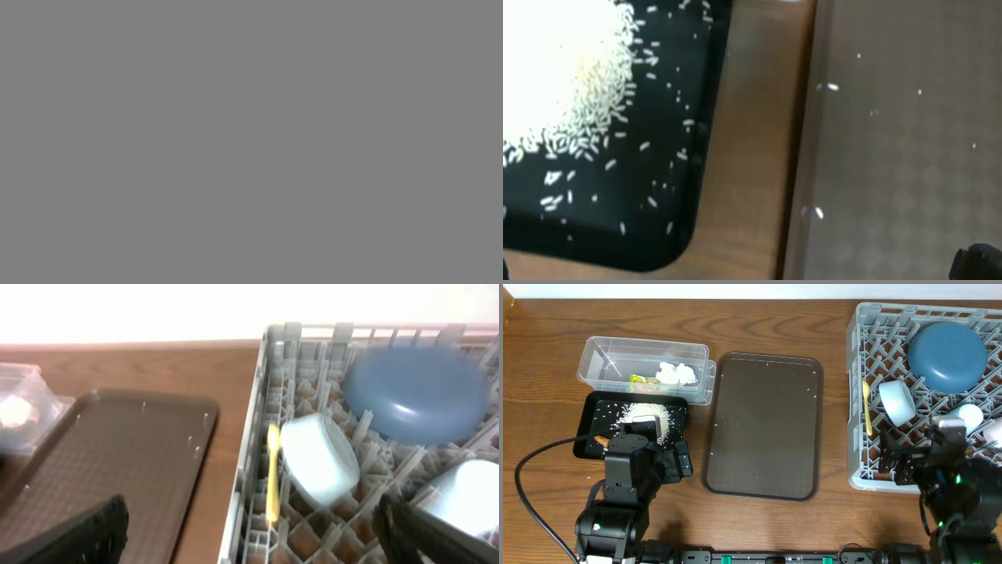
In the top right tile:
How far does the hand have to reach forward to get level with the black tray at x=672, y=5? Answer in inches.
9.7

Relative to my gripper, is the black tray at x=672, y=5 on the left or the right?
left

